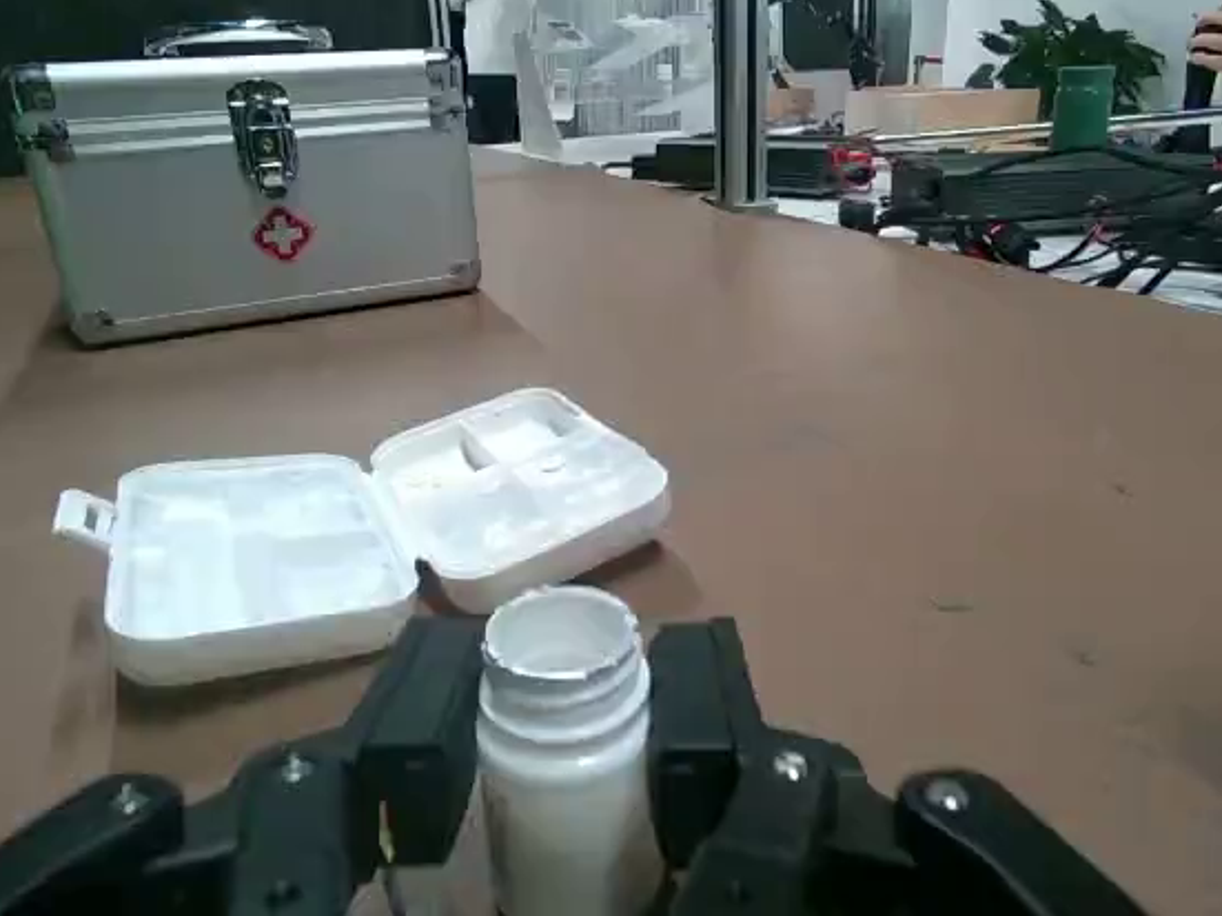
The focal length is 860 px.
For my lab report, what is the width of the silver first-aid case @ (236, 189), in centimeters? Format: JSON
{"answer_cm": 15.4}
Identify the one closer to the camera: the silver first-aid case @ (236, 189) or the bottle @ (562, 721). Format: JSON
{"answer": "bottle"}
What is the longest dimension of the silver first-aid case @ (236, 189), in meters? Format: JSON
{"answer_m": 0.242}
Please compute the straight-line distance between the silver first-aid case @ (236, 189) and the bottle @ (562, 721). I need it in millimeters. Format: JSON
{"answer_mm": 474}
